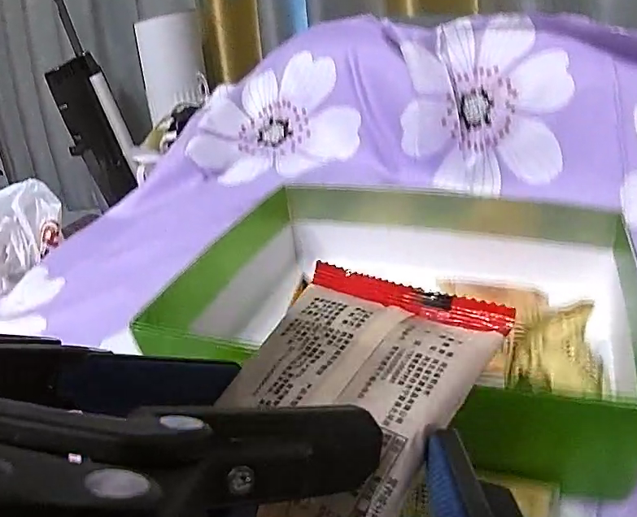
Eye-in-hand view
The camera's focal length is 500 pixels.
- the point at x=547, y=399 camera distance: 17.5 centimetres
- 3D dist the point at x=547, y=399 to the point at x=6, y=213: 87.4 centimetres
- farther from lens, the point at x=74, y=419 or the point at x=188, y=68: The point at x=188, y=68
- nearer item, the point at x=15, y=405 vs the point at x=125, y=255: The point at x=15, y=405
